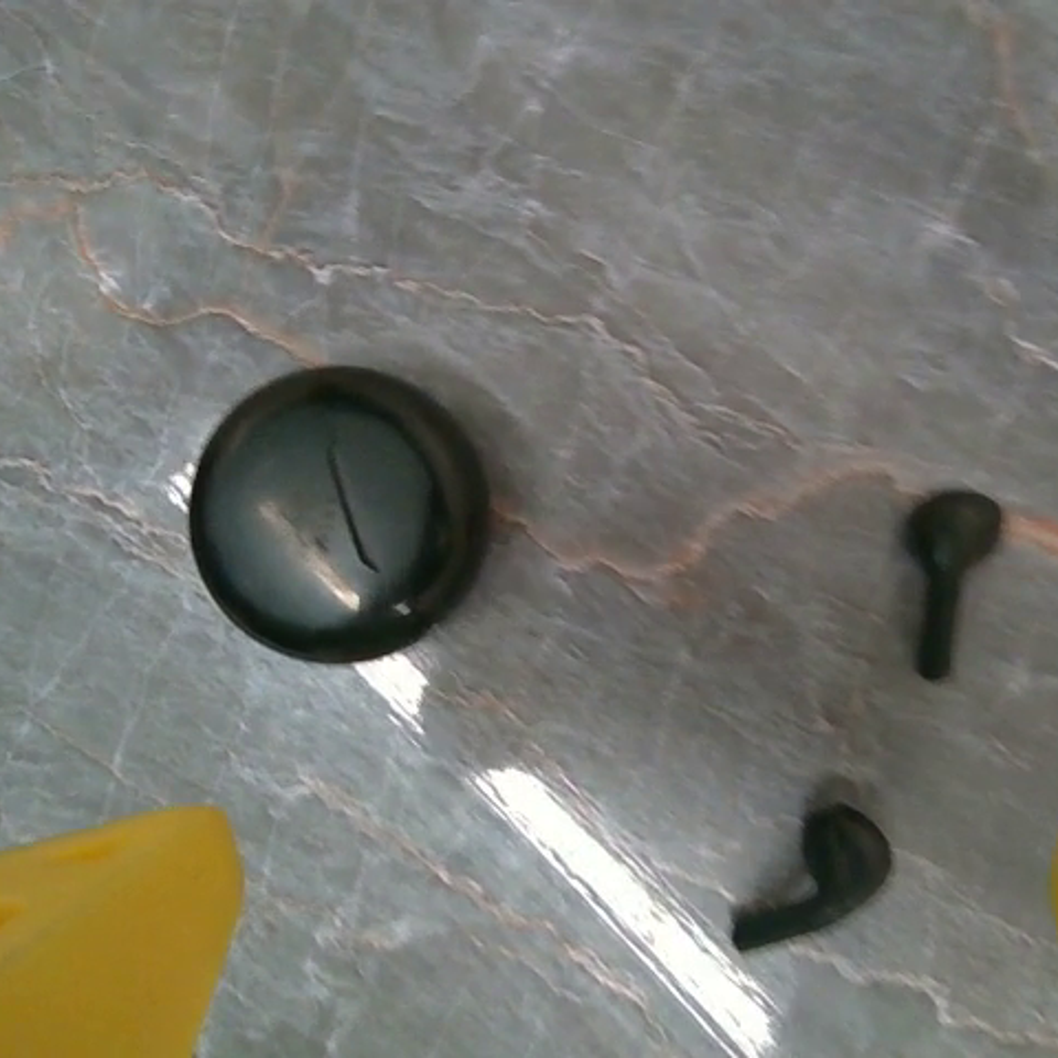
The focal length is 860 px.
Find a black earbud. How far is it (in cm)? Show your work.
Location: (845, 849)
Edge pixels: (781, 940), (867, 819)
Apparent size = √((867 − 781)² + (940 − 819)²) = 148 px
Real size ≈ 2.5 cm
Distance from the camera = focal length × real size ÷ apparent size = 860 × 2.5 ÷ 148 = 14.5 cm
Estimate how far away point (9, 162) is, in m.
0.155
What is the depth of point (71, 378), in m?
0.156
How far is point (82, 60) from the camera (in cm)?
15.3
